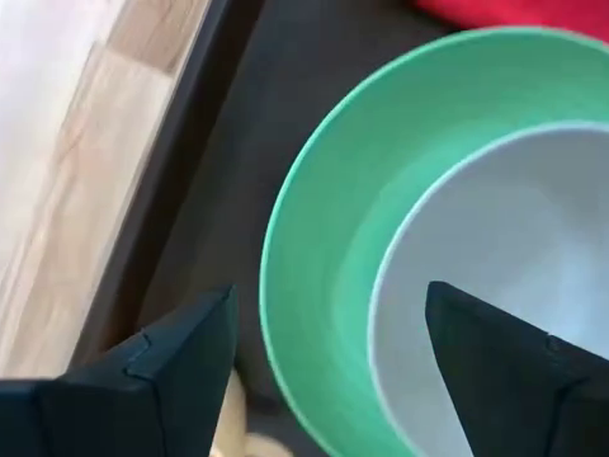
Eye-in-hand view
(1) Is pixel (472, 95) located more distant from the camera compared to pixel (383, 71)?
Solution: yep
(2) What's the camera's distance to pixel (267, 405)? In inches, please. Digits only.
Solution: 9.7
(3) Which object, pixel (281, 405) or pixel (492, 342), has more distance to the camera?
Solution: pixel (281, 405)
